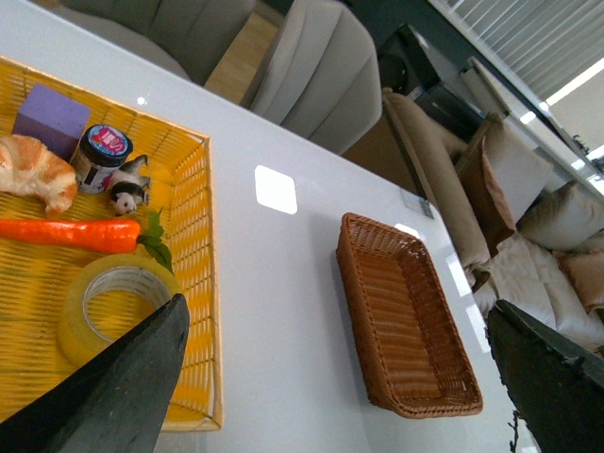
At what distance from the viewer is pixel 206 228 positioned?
470mm

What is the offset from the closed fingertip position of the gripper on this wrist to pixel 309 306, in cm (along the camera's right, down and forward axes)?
(0.3, 9.5, 49.2)

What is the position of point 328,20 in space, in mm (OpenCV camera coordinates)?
(77, -600, 1060)

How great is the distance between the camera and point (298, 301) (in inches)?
23.16

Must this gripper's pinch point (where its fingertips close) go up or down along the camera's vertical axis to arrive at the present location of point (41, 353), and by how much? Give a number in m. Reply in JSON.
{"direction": "down", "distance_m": 0.089}

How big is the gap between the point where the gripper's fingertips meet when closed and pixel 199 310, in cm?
34.7

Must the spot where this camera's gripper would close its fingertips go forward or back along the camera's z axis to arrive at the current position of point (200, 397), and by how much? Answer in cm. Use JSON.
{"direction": "forward", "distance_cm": 26.4}

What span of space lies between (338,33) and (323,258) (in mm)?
754

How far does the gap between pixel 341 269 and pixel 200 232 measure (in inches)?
11.50

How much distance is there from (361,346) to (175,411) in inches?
12.44

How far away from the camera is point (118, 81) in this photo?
0.606 m

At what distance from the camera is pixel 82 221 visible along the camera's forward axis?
15.72 inches

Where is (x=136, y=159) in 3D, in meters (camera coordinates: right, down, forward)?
(-0.207, -0.091, 0.470)

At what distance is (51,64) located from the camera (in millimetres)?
537

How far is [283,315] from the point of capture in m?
0.554

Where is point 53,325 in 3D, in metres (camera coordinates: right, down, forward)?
(-0.237, 0.089, 0.355)

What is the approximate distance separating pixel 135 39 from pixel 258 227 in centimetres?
83.9

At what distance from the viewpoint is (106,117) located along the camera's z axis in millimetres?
473

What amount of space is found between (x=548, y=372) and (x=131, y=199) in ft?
1.484

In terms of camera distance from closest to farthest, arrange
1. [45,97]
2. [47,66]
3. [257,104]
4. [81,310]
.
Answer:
[81,310] < [45,97] < [47,66] < [257,104]

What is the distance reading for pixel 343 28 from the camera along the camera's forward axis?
3.608ft

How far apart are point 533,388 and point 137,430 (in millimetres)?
85

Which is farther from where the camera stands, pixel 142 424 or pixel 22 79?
pixel 22 79

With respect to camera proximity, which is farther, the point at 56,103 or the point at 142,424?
the point at 56,103

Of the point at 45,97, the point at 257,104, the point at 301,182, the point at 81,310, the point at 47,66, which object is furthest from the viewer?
the point at 257,104

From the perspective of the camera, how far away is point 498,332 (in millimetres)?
95

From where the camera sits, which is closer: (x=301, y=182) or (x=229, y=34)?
(x=301, y=182)
